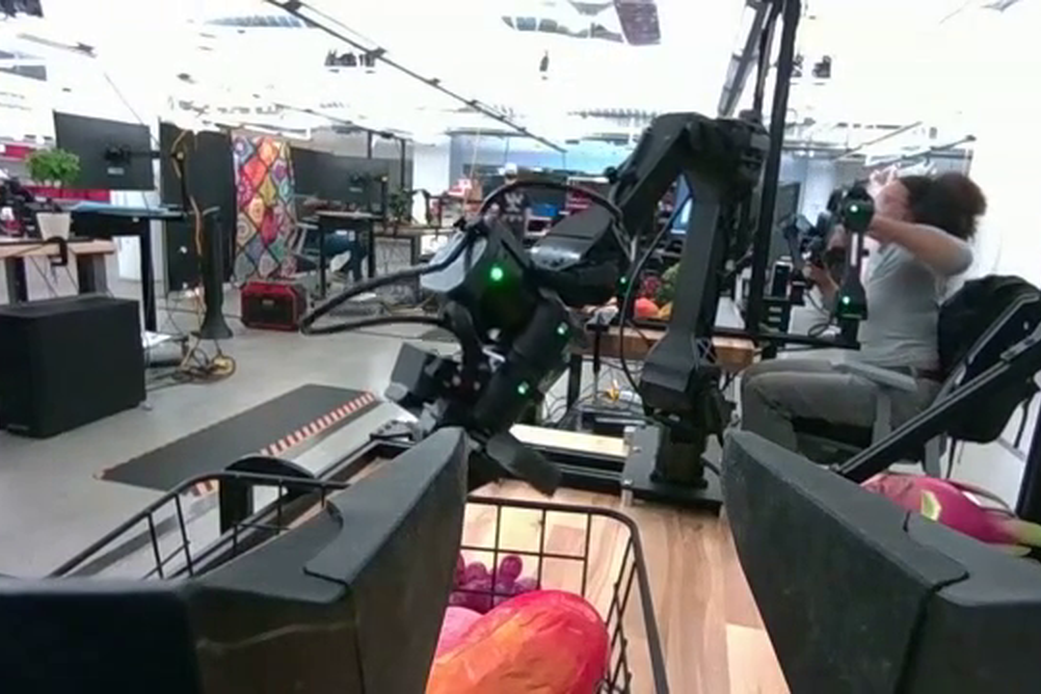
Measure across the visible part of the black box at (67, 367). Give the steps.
True span ≈ 58.8 cm
Edge pixels: (59, 300), (75, 426)
Apparent span = √((75 − 59)² + (426 − 300)²) = 127 px
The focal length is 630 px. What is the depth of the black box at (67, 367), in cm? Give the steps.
Distance = focal length × true span / apparent span = 630 × 58.8 / 127 = 291.7 cm
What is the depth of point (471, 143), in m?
5.426
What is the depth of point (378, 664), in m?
0.067
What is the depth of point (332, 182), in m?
5.400
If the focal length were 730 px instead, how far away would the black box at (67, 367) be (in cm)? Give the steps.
Distance = focal length × true span / apparent span = 730 × 58.8 / 127 = 338.0 cm
